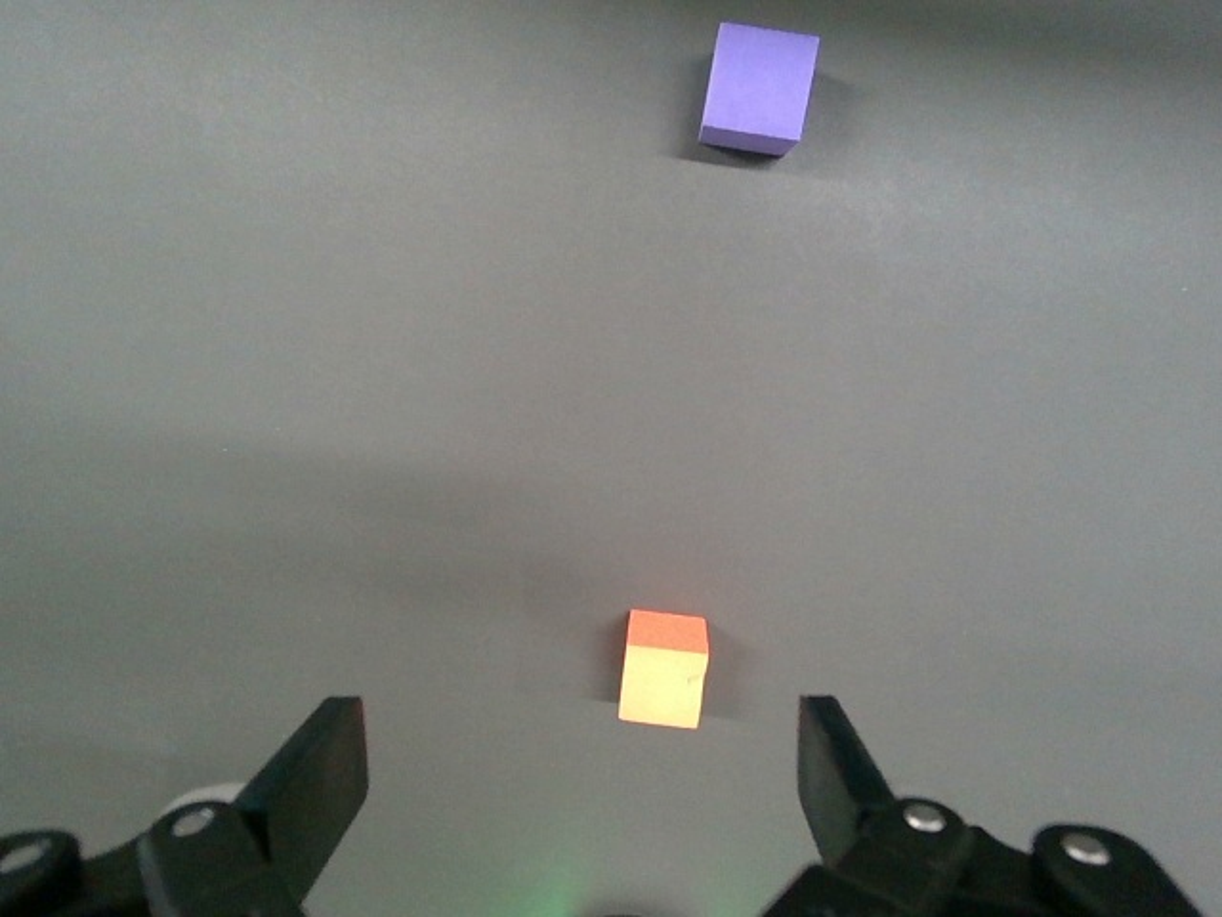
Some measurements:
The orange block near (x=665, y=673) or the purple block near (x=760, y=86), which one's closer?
the purple block
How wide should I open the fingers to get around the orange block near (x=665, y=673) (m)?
Just about 0.060 meters.
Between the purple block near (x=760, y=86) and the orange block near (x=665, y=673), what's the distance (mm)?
Just about 397 millimeters.
